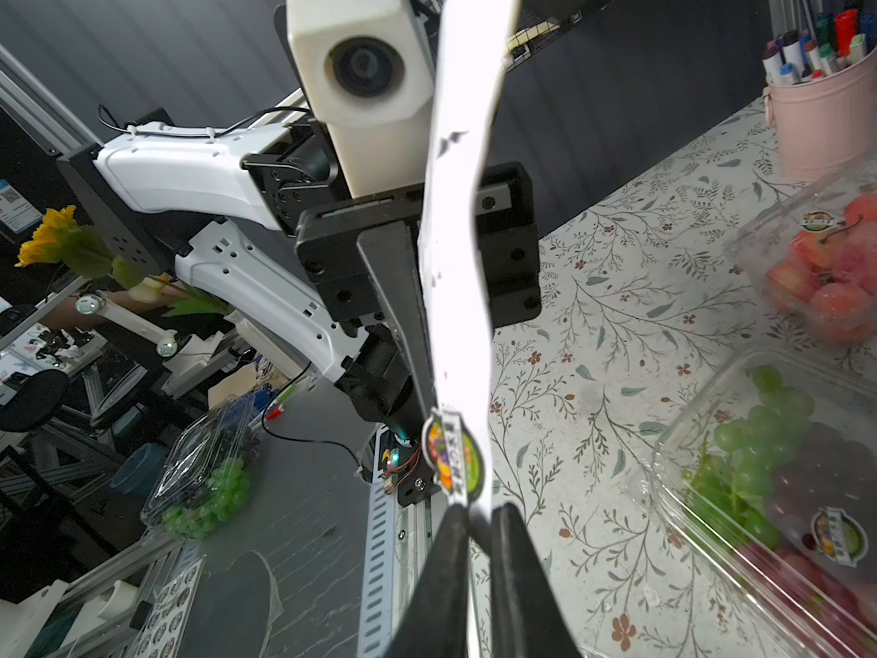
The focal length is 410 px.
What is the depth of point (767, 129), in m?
0.59
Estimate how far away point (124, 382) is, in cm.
170.9
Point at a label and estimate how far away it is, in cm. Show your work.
Pixel: (840, 537)
Endpoints: (824, 554), (853, 519)
Span in the image = √((853 - 824)² + (554 - 519)²) = 45 px
Physical span ≈ 2.2 cm
Depth = focal length × physical span / span in the image = 410 × 2.2 / 45 = 20.0 cm
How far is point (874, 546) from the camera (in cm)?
20.3
